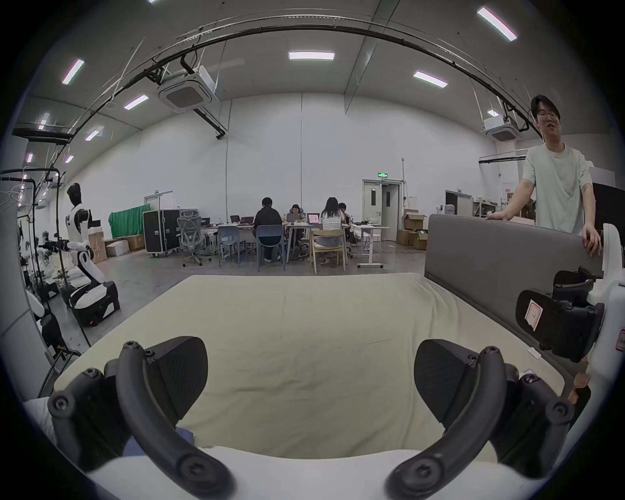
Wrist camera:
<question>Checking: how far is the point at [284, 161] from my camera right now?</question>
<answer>Depth: 5.60 m.</answer>
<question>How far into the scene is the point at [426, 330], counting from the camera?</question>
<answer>It's about 0.67 m away.</answer>
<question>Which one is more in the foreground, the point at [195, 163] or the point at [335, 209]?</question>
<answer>I'd say the point at [335, 209].</answer>
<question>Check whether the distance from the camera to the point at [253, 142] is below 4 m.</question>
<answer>no</answer>
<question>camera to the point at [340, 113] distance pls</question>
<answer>That's 5.33 m.</answer>
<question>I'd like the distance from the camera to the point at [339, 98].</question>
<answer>It's about 5.20 m away.</answer>
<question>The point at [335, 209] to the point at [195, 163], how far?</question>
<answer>I'd say 5.75 m.</answer>
